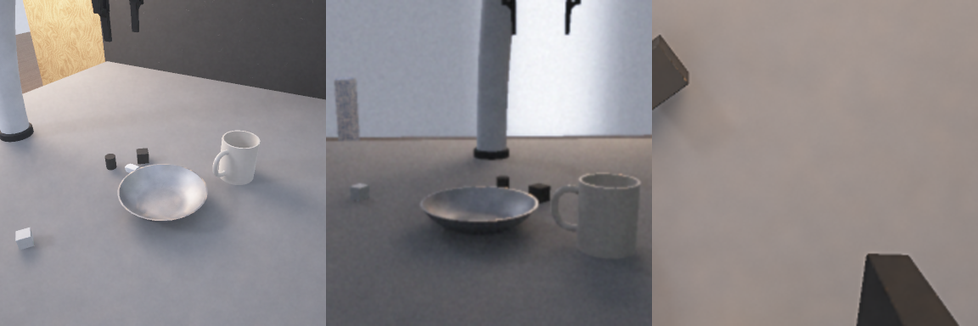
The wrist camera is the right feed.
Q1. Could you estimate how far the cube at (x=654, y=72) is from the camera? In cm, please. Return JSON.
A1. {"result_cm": 34.5}

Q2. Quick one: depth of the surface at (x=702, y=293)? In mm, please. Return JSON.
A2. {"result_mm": 430}

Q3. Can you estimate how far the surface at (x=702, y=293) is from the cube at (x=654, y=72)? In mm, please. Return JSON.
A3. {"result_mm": 156}

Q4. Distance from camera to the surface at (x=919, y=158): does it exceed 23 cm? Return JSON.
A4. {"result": true}

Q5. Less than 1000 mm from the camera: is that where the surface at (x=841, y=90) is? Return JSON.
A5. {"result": true}

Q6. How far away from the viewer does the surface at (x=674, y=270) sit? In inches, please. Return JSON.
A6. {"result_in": 16.6}

